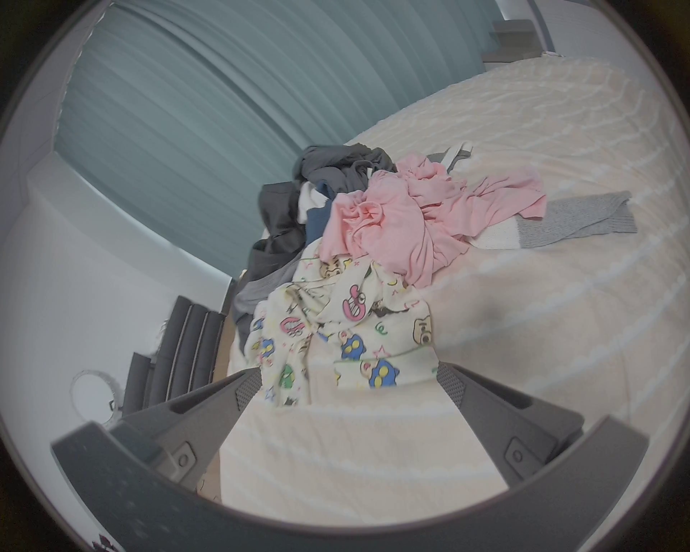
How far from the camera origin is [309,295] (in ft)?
1.020

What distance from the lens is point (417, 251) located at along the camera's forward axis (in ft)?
0.706

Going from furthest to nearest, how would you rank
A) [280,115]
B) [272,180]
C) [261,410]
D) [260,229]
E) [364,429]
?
[260,229], [272,180], [280,115], [261,410], [364,429]

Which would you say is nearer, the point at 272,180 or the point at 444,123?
the point at 444,123

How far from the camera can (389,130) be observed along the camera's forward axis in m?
0.604

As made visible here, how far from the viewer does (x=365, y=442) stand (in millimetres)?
189

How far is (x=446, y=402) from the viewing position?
0.166 meters

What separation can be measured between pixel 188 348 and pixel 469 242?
205.9 cm

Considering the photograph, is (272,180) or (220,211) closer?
(272,180)

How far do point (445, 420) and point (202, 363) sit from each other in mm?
1962

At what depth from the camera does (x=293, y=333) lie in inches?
13.32

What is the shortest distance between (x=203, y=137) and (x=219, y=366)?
183.2cm

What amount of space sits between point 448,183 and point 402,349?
0.245 m

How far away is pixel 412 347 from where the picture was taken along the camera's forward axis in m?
0.215

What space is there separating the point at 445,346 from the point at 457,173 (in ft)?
1.044

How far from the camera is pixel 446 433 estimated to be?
14.7cm

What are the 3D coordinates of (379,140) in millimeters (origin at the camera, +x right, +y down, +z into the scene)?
(130, -510, 603)

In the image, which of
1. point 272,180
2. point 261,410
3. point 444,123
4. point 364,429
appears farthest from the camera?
point 272,180

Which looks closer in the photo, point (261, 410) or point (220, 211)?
point (261, 410)

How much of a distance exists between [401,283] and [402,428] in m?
0.180

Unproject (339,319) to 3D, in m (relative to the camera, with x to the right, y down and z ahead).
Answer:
(-0.007, 0.063, 0.262)

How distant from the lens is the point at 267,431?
281 millimetres

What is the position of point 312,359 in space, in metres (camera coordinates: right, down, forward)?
(-0.057, 0.147, 0.310)
